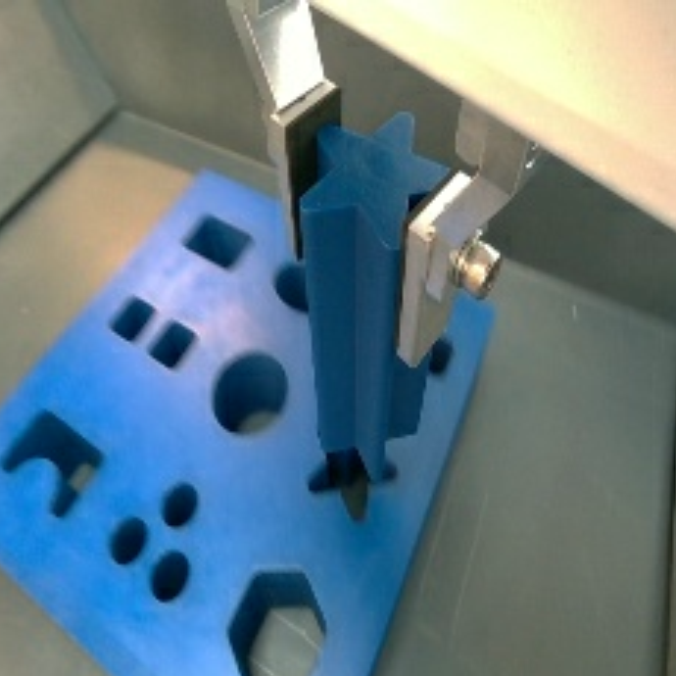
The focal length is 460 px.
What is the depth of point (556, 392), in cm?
30.8
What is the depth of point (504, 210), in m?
0.343
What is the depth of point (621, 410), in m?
0.301
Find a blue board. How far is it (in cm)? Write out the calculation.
Pixel: (145, 483)
Edge pixels: (34, 374), (406, 563)
Span in the image = sqrt((406 - 34)^2 + (563 - 374)^2) = 417 px
Real span: about 22.2 cm
Depth = focal length * real span / span in the image = 460 * 22.2 / 417 = 24.5 cm
